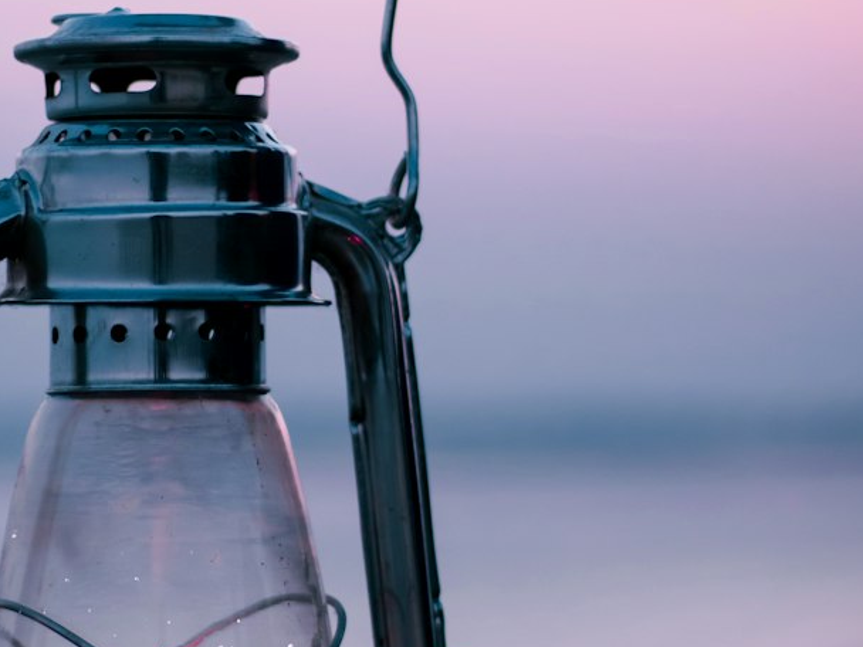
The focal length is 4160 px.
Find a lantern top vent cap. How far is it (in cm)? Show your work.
Location: (154, 65)
Edge pixels: (16, 57), (291, 58)
Size in pixels = √((291 - 16)² + (58 - 57)²) = 275 px
True size ≈ 6.5 cm
Depth = focal length × true size / size in pixels = 4160 × 6.5 / 275 = 98.3 cm
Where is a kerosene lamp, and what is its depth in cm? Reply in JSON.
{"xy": [161, 633], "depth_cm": 95.2}
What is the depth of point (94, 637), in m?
0.950
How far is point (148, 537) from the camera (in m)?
0.955
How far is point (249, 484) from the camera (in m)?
0.965
